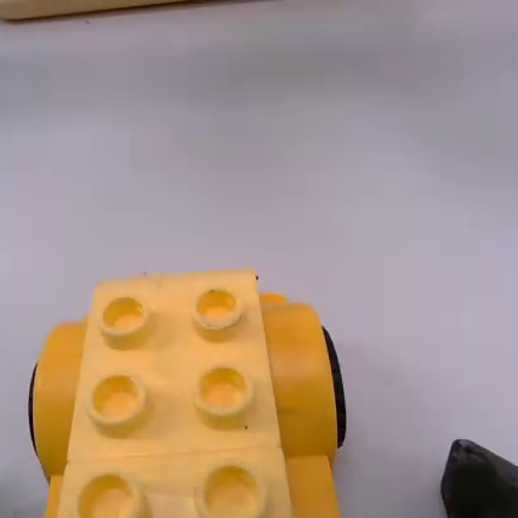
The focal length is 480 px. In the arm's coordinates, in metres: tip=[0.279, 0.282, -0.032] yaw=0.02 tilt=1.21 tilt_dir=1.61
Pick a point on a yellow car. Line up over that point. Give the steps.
Yellow car: at (172, 419)
Where the gripper would land: (212, 471)
Error right in the picture ≈ -0.003 m
Error up in the picture ≈ -0.005 m (as if seen from straight overhead; perspective puts the point's pixel above the landing spot)
Picture right, in the arm's axes = (cos(yaw), sin(yaw)) = (cos(0.02), sin(0.02)) = (1.000, 0.020)
Picture up, in the arm's axes = (-sin(yaw), cos(yaw)) = (-0.020, 1.000)
Move = error right × picture right + error up × picture up = -0.003 × (1.000, 0.020) + (-0.005) × (-0.020, 1.000) = (-0.003, -0.005) m
Target = tip + move = (0.279, 0.282) + (-0.003, -0.005) = (0.276, 0.277) m
Distance to move = √((-0.003)² + (-0.005)²) = 0.006 m
Lined up to begin with (within 0.02 m)? 0.006 < 0.02, so yes
